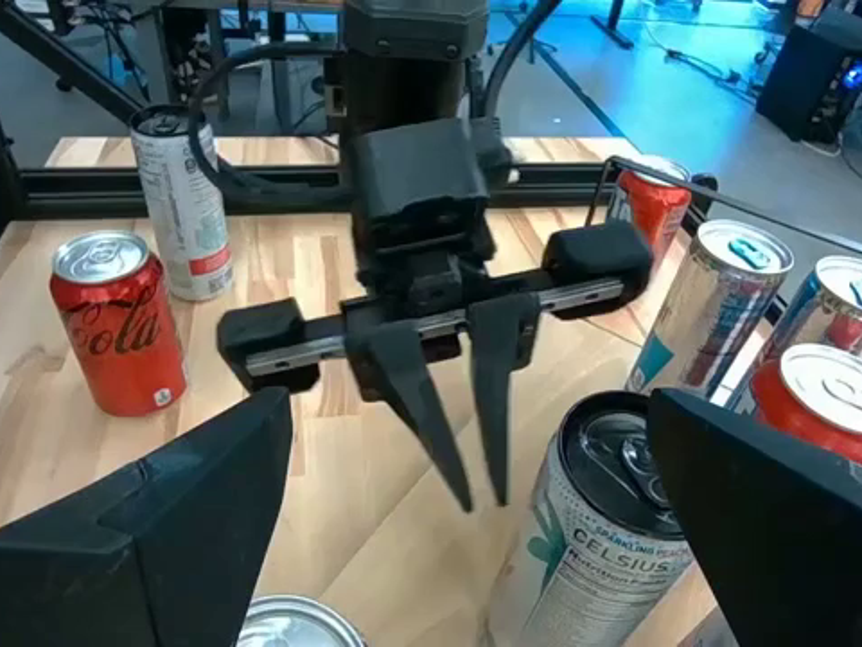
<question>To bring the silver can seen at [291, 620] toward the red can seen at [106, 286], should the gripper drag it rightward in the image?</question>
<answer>no</answer>
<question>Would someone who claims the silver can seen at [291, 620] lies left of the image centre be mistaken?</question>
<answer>no</answer>
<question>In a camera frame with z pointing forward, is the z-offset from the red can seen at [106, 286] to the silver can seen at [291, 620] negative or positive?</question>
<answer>negative</answer>
